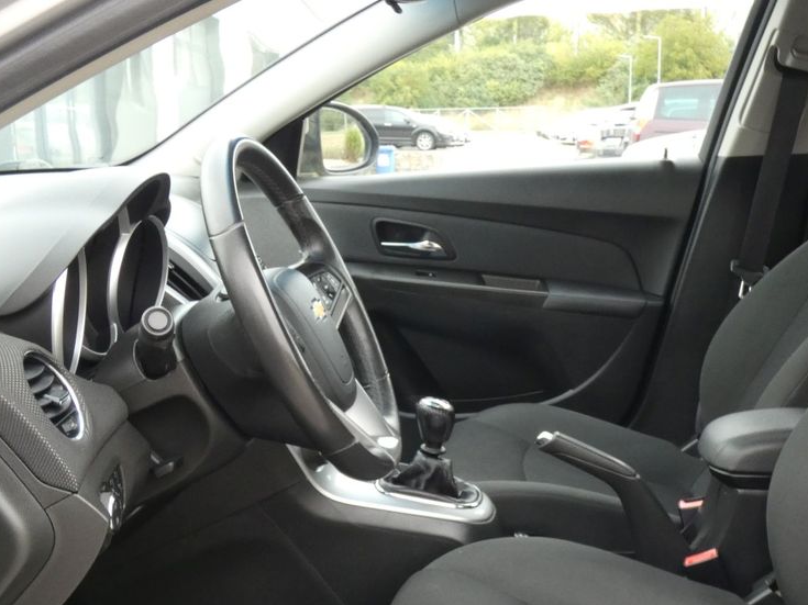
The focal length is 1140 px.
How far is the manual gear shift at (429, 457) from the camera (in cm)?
154.4
